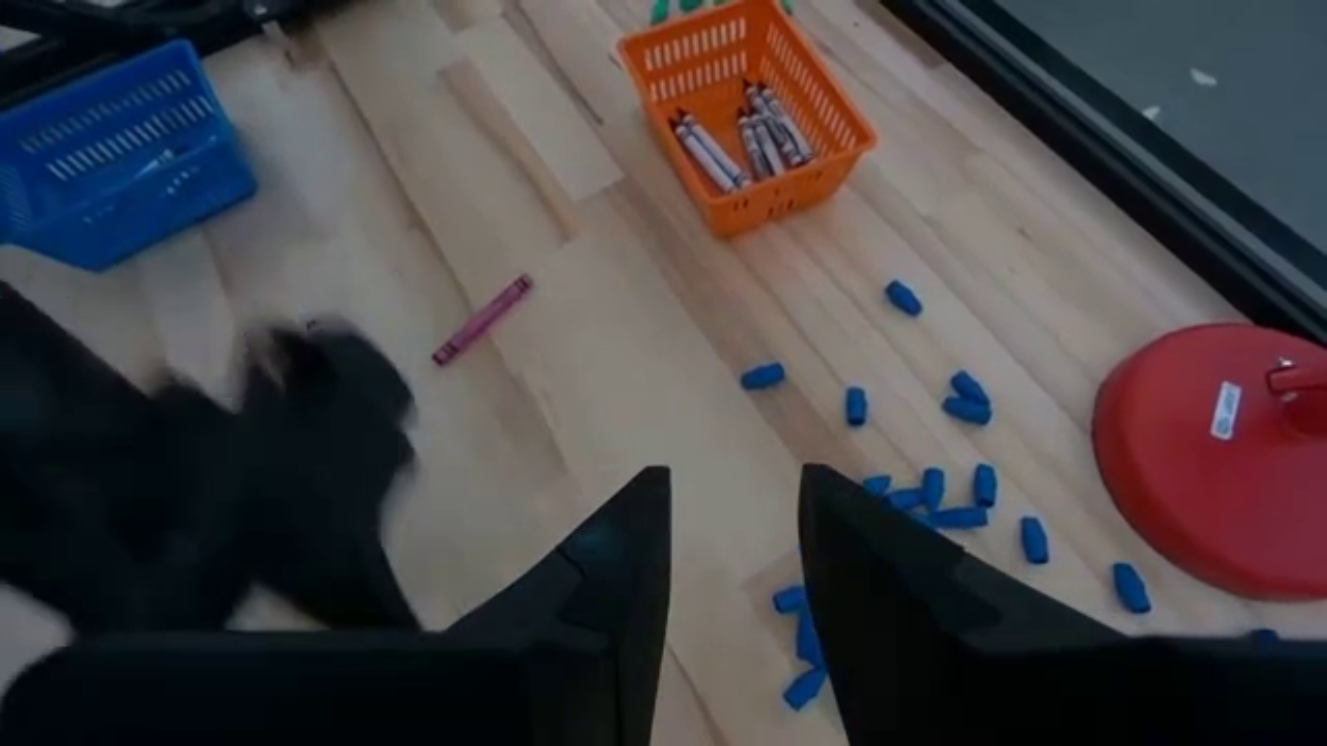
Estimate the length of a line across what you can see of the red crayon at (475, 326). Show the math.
Real span ≈ 7.9 cm
Opposite edges: (436, 363), (529, 278)
Span in pixels = √((529 - 436)² + (363 - 278)²) = 126 px
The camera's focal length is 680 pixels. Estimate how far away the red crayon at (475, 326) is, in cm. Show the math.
Distance = focal length · real span / span in pixels = 680 · 7.9 / 126 = 42.6 cm
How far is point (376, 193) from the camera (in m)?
0.48
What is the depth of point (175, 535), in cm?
18.0
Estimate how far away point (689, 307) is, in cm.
42.2
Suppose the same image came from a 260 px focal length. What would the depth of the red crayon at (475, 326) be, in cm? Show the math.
Distance = focal length · real span / span in pixels = 260 · 7.9 / 126 = 16.3 cm
